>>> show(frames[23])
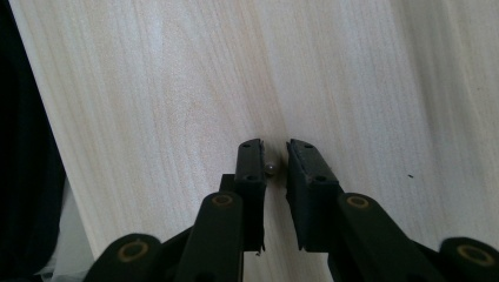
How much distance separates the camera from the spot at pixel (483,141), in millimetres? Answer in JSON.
{"estimate_mm": 103}
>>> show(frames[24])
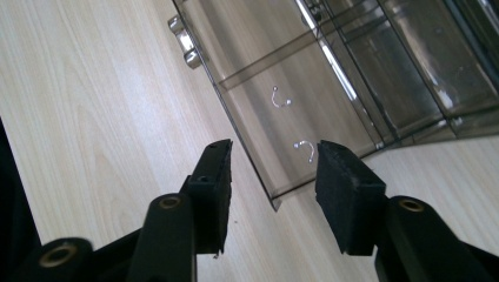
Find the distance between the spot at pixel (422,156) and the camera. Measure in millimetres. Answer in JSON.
{"estimate_mm": 180}
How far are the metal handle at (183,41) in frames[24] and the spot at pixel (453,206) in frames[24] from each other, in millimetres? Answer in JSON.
{"estimate_mm": 212}
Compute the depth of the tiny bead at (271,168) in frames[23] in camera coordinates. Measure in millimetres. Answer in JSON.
{"estimate_mm": 110}
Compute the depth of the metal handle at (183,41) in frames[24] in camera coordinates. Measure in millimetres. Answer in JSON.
{"estimate_mm": 156}
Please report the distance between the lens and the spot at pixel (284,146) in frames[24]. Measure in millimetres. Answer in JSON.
{"estimate_mm": 190}
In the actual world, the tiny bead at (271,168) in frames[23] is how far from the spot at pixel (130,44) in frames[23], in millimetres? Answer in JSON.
{"estimate_mm": 82}
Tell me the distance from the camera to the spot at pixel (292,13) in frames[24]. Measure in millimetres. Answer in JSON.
{"estimate_mm": 197}
